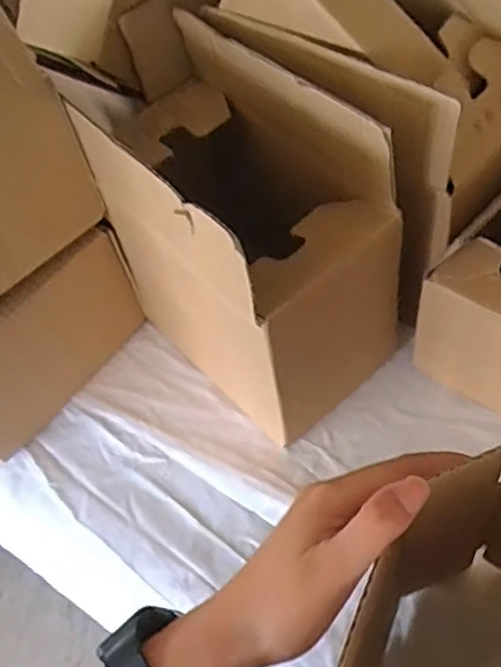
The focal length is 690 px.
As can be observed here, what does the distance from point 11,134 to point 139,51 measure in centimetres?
14.6

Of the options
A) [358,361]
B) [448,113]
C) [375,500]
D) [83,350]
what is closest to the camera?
[375,500]

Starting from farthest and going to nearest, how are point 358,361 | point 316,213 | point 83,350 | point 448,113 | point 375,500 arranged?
point 83,350 > point 358,361 > point 316,213 > point 448,113 > point 375,500

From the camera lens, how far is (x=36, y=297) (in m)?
0.542

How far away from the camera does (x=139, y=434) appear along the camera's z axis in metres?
0.575

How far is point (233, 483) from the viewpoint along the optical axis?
0.528m

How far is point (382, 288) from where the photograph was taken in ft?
1.655

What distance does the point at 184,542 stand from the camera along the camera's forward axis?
0.511 metres

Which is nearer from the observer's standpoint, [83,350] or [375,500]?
[375,500]

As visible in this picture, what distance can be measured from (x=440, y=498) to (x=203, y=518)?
0.266 metres

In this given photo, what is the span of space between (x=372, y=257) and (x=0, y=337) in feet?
0.950

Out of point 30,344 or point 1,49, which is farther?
point 30,344

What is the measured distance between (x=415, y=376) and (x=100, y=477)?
269 mm

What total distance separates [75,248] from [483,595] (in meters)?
0.388

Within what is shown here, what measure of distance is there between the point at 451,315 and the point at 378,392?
0.103 m

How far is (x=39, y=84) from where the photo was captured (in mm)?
474

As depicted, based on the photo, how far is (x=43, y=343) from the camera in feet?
1.911

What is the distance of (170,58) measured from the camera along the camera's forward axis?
1.922 feet

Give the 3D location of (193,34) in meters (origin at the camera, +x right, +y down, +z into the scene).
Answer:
(-0.041, -0.222, 0.538)

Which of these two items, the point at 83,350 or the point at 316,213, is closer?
the point at 316,213

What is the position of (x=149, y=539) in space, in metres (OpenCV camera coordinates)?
(-0.075, 0.154, 0.512)

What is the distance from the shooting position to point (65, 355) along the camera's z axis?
1.990 feet

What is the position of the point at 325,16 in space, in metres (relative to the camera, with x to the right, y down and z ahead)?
(0.050, -0.209, 0.472)
